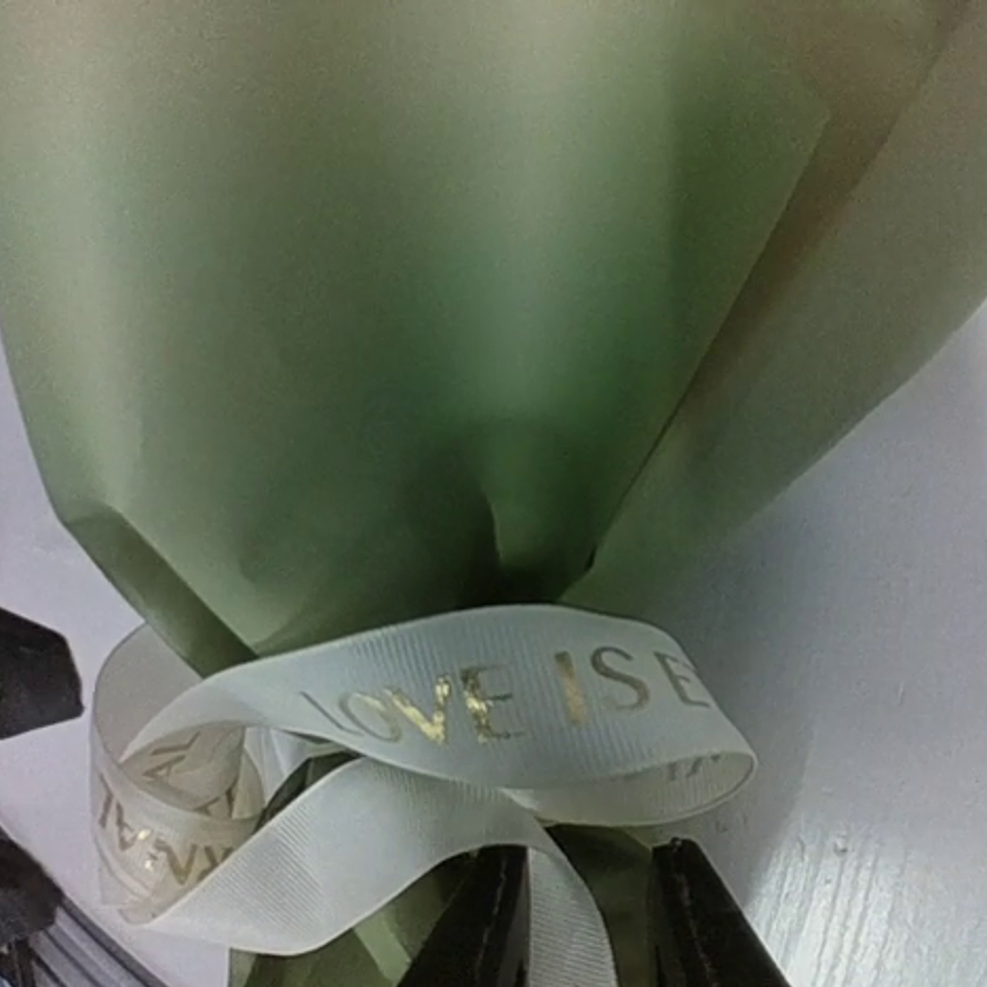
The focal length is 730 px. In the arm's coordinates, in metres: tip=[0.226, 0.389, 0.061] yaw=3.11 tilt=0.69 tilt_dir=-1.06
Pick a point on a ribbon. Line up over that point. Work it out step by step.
Ribbon: pixel (496, 697)
Spot straight below the gripper: (711, 768)
Error right in the image ≈ -0.004 m
Error up in the image ≈ 0.028 m
Image right, in the arm's axes = (cos(yaw), sin(yaw)) = (cos(3.11), sin(3.11)) = (-1.000, 0.032)
Image up, in the arm's axes = (-sin(yaw), cos(yaw)) = (-0.032, -1.000)
Move = error right · image right + error up · image up = -0.004 · (-1.000, 0.032) + 0.028 · (-0.032, -1.000) = (0.003, -0.028) m
New position = tip + move = (0.226, 0.389) + (0.003, -0.028) = (0.229, 0.361) m
Distance to move = √(0.003² + (-0.028)²) = 0.028 m
Already lined up (within 0.02 m)? 0.028 ≥ 0.02, so no
